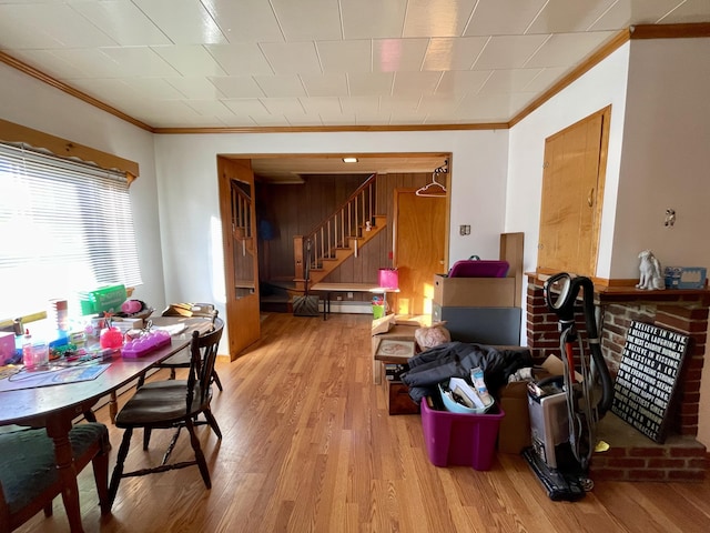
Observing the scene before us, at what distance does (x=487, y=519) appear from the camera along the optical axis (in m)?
1.50

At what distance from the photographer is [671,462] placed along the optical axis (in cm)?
169

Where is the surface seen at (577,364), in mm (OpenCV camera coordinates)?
(1550, 684, 2164)

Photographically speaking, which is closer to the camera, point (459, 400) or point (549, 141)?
point (459, 400)

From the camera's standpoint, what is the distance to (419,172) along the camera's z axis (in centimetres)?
505

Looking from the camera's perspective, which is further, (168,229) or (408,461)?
(168,229)

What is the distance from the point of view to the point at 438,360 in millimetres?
2170

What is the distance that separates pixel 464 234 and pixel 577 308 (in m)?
1.19

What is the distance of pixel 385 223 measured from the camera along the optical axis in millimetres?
5273

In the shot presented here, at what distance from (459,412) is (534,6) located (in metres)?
2.08

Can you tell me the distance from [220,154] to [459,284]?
2696 mm

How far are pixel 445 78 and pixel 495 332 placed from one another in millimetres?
2066

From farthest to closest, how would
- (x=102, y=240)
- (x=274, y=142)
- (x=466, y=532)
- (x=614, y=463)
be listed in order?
1. (x=274, y=142)
2. (x=102, y=240)
3. (x=614, y=463)
4. (x=466, y=532)

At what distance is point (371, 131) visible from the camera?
307 cm

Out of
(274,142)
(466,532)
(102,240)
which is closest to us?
(466,532)

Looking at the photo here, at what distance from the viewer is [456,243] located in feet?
10.3

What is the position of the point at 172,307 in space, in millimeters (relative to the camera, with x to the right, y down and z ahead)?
(-1533, 340, 2609)

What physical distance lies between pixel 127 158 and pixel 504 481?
380cm

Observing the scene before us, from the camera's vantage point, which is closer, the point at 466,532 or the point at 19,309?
the point at 466,532

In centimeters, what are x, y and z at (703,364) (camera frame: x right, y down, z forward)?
(191, 54, 170)

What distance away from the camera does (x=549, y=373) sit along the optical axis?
6.98 feet

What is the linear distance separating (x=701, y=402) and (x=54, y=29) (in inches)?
159

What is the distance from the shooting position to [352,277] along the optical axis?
5.48 metres
